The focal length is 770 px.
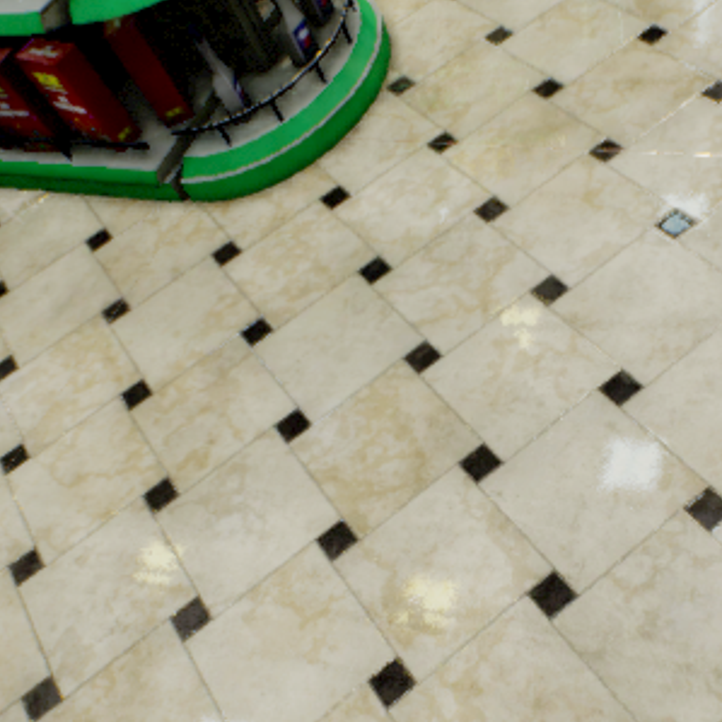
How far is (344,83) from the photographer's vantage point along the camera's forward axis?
3.22 meters

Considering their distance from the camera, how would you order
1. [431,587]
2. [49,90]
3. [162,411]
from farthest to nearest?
[49,90] > [162,411] > [431,587]

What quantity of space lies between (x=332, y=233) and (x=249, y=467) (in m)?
0.95

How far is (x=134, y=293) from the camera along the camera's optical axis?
10.2 ft

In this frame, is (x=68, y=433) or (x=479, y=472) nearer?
(x=479, y=472)

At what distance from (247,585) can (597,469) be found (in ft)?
3.28

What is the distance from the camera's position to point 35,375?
303 cm

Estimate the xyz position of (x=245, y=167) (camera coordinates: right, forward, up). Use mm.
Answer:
(-388, 3155, 685)

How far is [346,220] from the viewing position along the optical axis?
2923 millimetres

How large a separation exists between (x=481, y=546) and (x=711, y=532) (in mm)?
580

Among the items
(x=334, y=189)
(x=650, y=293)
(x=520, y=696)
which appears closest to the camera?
(x=520, y=696)

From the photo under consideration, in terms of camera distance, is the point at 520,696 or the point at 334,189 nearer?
the point at 520,696

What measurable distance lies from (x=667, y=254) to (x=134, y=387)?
1787 millimetres

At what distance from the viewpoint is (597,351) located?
216 centimetres

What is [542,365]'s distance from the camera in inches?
86.9

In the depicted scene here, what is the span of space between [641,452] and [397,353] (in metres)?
0.85

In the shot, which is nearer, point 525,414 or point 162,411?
point 525,414

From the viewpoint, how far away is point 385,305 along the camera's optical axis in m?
2.60

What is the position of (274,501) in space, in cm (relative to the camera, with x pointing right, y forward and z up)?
(-23, 228, -41)

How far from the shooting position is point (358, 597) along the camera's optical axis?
6.51 ft

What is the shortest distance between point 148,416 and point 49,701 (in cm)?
90

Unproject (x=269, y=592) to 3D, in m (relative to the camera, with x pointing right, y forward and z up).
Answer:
(-0.24, 2.10, -0.63)

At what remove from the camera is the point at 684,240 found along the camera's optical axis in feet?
7.50
